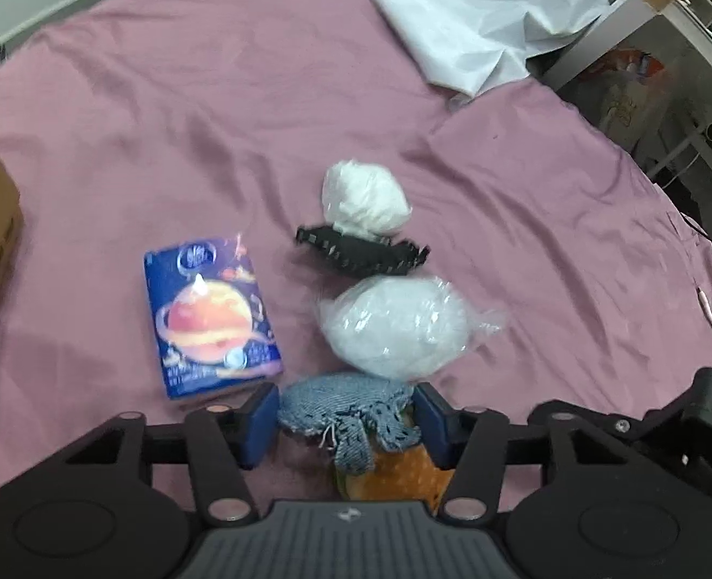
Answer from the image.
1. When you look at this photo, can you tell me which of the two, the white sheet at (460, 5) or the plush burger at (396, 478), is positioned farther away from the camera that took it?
white sheet
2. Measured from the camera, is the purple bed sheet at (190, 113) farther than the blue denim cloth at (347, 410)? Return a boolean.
True
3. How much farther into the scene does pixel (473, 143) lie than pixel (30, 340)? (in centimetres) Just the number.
14.7
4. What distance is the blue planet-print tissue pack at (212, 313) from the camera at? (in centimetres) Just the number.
16.0
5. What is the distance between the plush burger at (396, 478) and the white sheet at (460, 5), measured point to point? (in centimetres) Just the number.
57.0
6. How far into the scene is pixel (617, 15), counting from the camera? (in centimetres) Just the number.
33.7
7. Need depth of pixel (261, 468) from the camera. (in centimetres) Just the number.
15.3
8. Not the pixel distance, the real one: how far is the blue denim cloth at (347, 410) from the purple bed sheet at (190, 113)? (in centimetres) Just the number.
19.6
